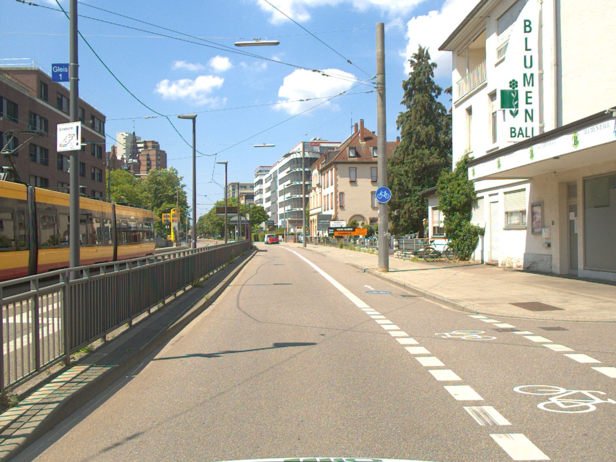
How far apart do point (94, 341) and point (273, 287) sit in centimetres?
1123

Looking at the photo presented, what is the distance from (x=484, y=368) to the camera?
679 centimetres

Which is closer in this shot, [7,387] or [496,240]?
[7,387]

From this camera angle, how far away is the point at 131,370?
270 inches

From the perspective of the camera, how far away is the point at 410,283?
18759 mm

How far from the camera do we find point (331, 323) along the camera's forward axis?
10467 mm

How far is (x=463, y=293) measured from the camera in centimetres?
1517

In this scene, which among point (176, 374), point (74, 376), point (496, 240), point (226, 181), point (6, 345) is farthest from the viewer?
point (226, 181)

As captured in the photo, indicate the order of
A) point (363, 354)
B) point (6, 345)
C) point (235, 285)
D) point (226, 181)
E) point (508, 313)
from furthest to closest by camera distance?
point (226, 181) > point (235, 285) > point (508, 313) > point (363, 354) > point (6, 345)

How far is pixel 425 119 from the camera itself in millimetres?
50423

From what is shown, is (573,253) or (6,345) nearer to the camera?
(6,345)

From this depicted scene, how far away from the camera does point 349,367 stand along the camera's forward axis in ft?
22.8

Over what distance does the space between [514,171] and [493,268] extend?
551cm

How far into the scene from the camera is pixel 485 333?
9259mm

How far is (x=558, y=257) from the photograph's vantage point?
19.5 m

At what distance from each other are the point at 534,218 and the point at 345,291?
25.9 ft

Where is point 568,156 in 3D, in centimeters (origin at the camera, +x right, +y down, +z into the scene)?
(643, -176, 1543)

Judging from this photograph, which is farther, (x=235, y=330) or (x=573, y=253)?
(x=573, y=253)

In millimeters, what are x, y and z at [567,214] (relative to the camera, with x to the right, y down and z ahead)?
(8050, -491, 19372)

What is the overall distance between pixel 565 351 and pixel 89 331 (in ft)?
18.8

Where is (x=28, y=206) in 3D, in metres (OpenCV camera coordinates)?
(-9.52, -0.79, 21.04)

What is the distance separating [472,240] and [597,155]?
1226 cm

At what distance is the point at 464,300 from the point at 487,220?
13.0 metres
